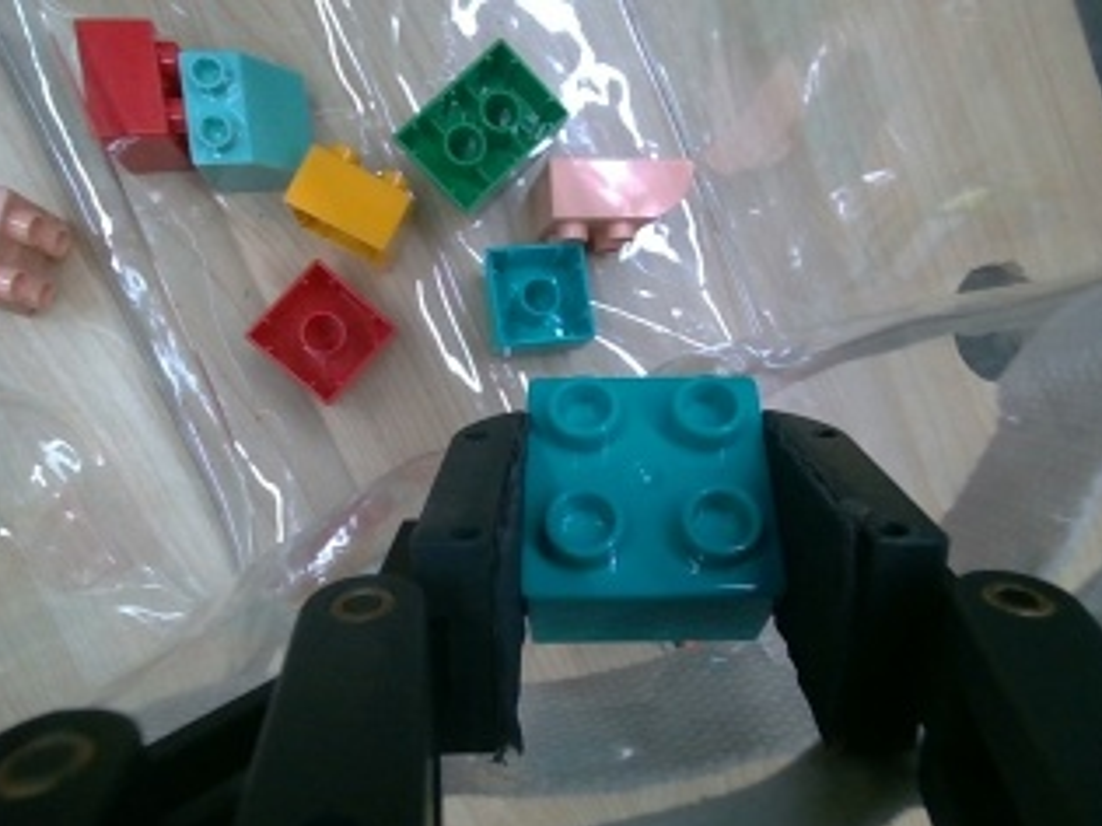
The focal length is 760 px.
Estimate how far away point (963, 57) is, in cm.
30.5
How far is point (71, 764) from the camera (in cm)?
5.4
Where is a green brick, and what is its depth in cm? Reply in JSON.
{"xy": [481, 120], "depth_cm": 23.6}
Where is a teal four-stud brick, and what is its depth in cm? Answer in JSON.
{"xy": [645, 509], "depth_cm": 9.7}
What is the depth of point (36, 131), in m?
0.226
